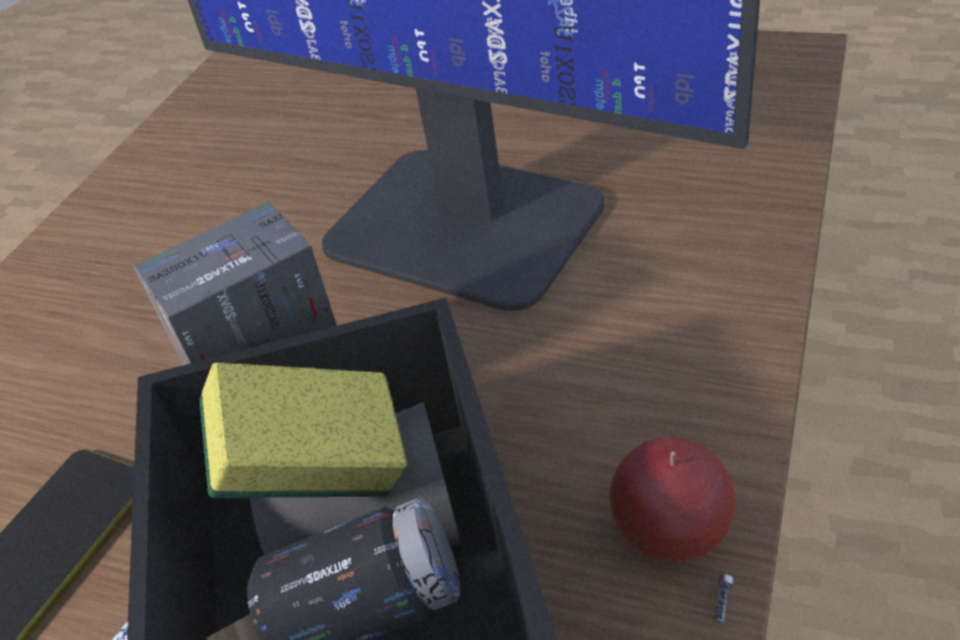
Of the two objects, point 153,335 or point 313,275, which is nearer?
point 313,275

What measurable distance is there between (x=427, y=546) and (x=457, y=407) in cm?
20.7

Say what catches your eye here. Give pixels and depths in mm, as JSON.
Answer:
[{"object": "monitor", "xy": [513, 64], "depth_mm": 695}, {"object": "bolt", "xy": [722, 599], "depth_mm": 555}]

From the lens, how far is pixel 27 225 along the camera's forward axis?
2.424 m

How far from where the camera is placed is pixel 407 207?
34.15 inches

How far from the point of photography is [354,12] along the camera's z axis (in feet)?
2.424

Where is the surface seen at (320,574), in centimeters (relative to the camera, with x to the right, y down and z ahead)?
(-7.9, 12.6, 46.7)

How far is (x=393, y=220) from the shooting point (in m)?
0.856

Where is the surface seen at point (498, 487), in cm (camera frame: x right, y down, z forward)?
(1.0, 8.8, 49.5)

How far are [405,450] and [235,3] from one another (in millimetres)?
453

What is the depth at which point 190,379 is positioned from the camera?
0.590 m

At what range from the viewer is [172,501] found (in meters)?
0.564

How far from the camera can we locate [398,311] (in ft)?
1.978

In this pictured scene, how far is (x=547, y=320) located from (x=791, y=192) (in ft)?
0.848

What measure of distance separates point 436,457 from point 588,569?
12.5 cm

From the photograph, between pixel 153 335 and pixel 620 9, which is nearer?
pixel 620 9

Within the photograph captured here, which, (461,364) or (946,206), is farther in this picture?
(946,206)

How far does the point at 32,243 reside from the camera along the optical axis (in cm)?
92.0
